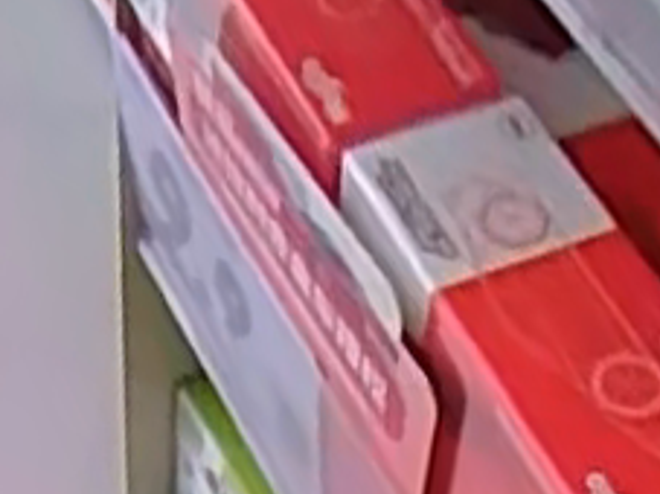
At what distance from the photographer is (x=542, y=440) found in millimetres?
283

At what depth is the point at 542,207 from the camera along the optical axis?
311mm

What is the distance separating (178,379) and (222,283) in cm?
10.3

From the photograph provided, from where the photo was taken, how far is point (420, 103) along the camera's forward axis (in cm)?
32.2

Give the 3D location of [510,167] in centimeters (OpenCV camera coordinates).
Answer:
(2.8, -1.2, 31.6)

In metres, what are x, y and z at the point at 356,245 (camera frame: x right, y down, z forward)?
(0.004, 0.000, 0.311)

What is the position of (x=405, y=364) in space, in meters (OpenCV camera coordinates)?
(0.011, 0.018, 0.309)

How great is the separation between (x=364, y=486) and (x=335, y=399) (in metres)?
0.016

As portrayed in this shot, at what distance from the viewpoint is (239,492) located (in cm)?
47.9

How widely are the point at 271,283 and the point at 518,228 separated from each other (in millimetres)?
62

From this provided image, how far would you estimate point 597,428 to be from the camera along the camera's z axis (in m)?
0.286

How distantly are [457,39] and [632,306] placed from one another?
0.192 feet

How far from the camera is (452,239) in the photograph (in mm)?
306

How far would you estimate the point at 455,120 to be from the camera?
1.047 feet

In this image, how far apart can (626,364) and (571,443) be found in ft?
0.051

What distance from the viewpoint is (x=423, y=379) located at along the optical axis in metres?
0.307

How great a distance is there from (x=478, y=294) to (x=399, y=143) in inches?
1.14

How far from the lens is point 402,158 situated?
0.315 meters
